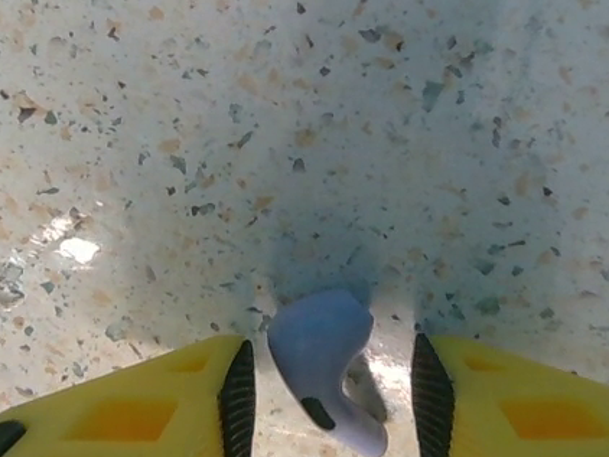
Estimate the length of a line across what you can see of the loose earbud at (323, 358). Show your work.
Real size: about 2.3 cm
Edge pixels: (316, 292), (332, 434)
Size in the image = sqrt((332 - 316)^2 + (434 - 292)^2) = 143 px
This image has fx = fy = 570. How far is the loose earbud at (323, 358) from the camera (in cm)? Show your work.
Depth = focal length * real size / size in the image = 570 * 2.3 / 143 = 9.2 cm
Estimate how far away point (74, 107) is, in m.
0.088
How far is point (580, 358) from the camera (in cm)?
9.1
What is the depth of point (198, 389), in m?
0.070
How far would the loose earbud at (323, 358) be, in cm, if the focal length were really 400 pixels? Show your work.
Depth = focal length * real size / size in the image = 400 * 2.3 / 143 = 6.4 cm
